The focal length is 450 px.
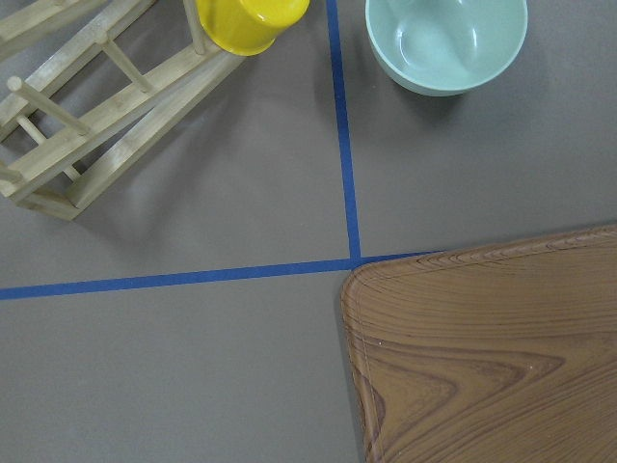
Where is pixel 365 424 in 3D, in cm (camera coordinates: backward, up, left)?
(-38.3, -16.3, -4.9)

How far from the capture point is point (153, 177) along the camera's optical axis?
41.2 cm

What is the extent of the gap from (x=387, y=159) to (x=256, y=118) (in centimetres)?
12.7

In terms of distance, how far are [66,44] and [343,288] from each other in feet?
1.103

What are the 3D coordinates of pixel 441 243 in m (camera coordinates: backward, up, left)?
(-0.408, -0.009, -0.120)

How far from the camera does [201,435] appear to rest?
389mm

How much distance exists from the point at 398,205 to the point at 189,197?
192 mm

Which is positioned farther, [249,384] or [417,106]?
[417,106]

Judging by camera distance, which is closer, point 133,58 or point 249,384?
point 249,384

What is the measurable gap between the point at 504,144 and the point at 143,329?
1.215ft

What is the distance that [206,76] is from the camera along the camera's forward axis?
402 mm

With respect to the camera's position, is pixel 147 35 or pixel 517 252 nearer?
pixel 517 252

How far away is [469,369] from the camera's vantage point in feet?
1.271

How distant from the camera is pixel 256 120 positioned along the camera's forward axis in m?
0.418

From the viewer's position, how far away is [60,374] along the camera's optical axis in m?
0.394

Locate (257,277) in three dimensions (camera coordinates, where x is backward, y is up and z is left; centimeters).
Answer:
(-40.4, -3.9, 4.6)

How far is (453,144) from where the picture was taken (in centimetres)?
41.8

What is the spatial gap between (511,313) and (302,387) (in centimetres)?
19.4

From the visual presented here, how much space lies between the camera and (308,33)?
0.427m

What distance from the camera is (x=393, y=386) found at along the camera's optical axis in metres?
0.385

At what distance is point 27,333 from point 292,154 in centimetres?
28.6
